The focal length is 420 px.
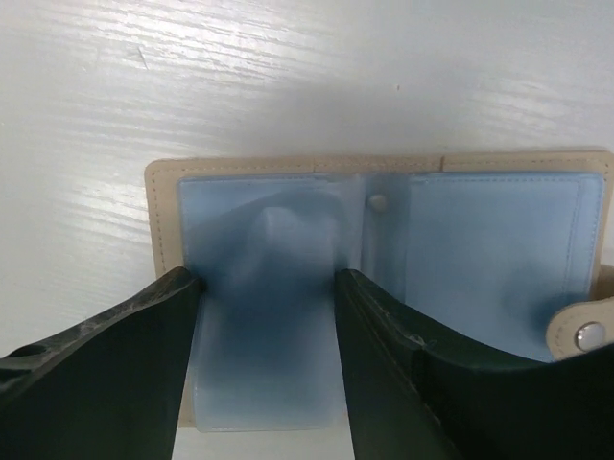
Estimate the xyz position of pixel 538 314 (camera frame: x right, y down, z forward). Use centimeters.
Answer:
(8.2, 3.0, 15.4)

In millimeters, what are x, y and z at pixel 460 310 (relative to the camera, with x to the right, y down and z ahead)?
(54, 29, 153)

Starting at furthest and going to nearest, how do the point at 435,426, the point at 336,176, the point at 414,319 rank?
the point at 336,176
the point at 414,319
the point at 435,426

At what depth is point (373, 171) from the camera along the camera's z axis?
0.14 metres

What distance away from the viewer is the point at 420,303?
0.15 metres

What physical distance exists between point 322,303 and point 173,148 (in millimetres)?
75

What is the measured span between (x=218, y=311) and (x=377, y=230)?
0.06 m

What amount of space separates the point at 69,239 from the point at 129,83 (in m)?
0.06

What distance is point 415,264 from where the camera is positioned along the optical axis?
0.15 metres

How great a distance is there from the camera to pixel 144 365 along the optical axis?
0.283ft

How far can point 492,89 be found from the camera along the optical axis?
14.2 centimetres

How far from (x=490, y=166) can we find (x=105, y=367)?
135mm

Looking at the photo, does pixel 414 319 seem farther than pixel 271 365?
No

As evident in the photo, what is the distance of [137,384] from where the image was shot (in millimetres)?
82

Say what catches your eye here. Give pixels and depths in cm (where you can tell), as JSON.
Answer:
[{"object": "card holder", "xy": [491, 241], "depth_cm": 14.8}, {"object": "clear sleeve", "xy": [270, 384]}]

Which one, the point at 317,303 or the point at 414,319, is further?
the point at 317,303

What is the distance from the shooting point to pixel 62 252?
14.6 centimetres

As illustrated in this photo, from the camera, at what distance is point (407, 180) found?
14.4 centimetres
